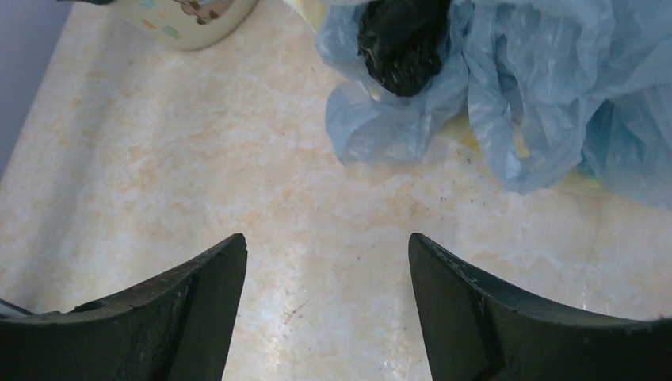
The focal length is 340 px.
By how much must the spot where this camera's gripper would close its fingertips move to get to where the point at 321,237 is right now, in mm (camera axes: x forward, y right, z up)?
(190, -11, -24)

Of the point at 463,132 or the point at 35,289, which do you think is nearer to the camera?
the point at 463,132

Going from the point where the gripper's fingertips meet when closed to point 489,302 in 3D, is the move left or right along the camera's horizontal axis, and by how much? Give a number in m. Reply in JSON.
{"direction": "right", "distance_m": 0.039}

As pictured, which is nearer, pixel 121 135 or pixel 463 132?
pixel 463 132

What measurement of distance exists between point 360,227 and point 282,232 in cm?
8.5

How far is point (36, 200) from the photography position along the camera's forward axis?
54.0 cm

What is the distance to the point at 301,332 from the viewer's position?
1.053 ft

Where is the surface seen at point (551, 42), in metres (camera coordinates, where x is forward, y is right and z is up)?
(0.151, 0.096, 0.067)

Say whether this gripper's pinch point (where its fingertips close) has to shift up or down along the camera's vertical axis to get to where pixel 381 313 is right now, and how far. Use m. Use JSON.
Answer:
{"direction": "down", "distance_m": 0.085}

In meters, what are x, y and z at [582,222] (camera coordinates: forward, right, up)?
(0.260, 0.189, -0.023)

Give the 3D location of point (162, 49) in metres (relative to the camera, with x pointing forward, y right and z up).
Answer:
(0.519, -0.265, 0.219)

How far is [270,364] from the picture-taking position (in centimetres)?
32.4

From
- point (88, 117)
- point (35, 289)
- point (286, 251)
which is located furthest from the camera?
point (88, 117)

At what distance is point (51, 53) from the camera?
2.248 ft

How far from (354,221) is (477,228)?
0.110m

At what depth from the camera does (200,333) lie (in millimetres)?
97

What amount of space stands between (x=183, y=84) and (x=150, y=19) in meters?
0.089

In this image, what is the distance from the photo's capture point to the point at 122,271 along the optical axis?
1.406 feet

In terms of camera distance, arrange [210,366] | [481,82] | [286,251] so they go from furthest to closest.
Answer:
[286,251] → [481,82] → [210,366]

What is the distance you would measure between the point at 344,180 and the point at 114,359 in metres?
0.294

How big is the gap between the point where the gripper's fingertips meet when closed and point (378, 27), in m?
0.147

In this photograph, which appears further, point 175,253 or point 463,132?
point 175,253

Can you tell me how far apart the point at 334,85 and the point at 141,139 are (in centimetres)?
29.6

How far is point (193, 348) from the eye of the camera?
0.092 metres

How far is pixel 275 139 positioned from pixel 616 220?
32.2 cm

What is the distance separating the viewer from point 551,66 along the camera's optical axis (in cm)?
15.4

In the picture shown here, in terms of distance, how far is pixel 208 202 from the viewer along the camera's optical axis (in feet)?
1.329
